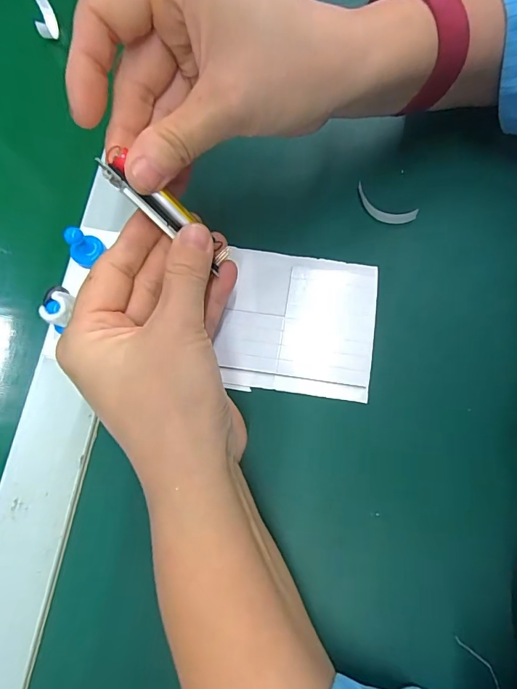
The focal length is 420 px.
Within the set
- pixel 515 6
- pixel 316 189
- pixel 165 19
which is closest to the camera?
pixel 165 19

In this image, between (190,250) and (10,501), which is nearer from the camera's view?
(190,250)

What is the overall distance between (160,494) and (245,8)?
0.181 metres

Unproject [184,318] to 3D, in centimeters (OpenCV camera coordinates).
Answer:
(-2.9, -1.1, 17.4)

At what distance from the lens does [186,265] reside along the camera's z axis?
185mm

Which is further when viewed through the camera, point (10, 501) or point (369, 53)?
point (10, 501)

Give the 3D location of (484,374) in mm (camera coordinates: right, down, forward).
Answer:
(124, 17, 221)

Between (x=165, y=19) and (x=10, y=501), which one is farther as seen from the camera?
(x=10, y=501)

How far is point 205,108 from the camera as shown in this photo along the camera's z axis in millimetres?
167

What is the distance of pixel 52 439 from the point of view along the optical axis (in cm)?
22.6

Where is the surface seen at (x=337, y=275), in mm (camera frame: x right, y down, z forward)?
(46, -40, 239)

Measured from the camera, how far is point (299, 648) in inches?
5.88

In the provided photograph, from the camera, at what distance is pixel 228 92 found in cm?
16.3

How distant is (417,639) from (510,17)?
0.295 metres

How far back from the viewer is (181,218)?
0.193m

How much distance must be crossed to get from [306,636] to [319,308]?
153 mm

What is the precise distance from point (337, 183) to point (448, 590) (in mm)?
240

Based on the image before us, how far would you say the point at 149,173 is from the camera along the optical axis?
0.174 m

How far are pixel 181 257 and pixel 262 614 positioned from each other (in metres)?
0.143

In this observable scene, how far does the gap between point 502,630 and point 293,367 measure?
15.8cm

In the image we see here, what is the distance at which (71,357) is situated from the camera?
0.580 feet

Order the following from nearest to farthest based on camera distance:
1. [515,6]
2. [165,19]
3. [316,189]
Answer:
[165,19], [515,6], [316,189]

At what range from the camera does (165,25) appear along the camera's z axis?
6.50 inches
